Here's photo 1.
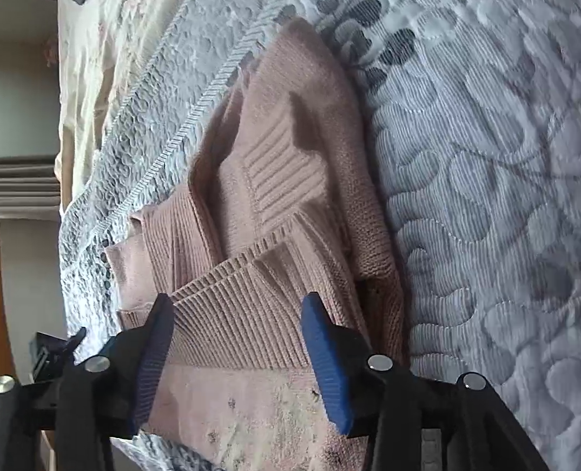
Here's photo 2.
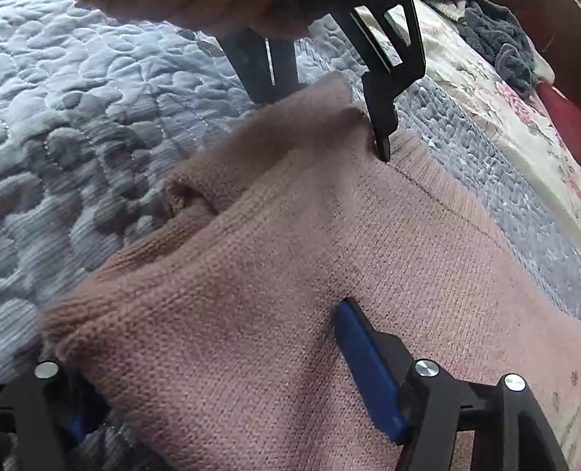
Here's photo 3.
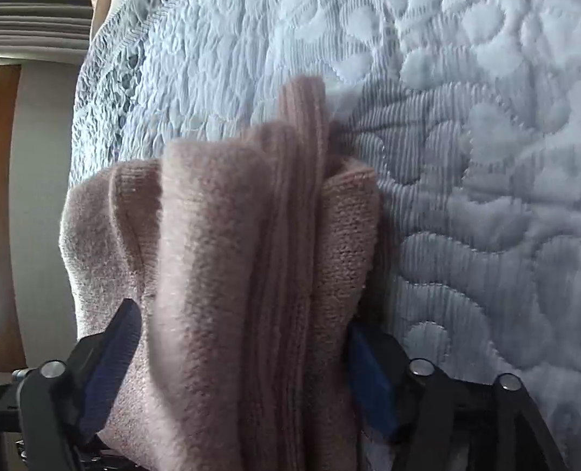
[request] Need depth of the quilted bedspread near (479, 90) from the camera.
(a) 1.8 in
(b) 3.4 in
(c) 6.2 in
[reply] (b) 3.4 in
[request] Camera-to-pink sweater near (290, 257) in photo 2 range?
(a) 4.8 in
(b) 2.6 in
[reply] (a) 4.8 in
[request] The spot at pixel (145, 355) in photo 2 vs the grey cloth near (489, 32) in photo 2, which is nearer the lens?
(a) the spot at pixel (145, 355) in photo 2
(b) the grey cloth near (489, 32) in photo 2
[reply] (a) the spot at pixel (145, 355) in photo 2
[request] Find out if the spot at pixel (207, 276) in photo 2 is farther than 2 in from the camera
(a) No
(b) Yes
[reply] (b) Yes
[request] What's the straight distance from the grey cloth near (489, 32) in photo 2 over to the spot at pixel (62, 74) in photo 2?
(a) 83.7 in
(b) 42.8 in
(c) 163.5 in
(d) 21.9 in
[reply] (b) 42.8 in
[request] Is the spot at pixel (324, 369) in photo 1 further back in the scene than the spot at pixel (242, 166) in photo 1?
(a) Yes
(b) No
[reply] (b) No
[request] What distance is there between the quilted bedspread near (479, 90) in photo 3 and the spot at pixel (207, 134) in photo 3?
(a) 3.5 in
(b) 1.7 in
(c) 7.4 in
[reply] (c) 7.4 in
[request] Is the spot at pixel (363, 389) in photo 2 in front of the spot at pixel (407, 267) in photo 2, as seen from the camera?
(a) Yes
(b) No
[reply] (a) Yes
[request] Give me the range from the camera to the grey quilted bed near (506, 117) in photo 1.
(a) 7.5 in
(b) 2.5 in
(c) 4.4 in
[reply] (c) 4.4 in
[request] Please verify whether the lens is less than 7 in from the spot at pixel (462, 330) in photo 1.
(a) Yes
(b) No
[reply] (a) Yes
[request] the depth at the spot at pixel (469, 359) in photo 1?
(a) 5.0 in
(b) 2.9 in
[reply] (a) 5.0 in
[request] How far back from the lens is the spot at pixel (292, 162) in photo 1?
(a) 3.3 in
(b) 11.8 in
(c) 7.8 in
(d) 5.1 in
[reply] (c) 7.8 in
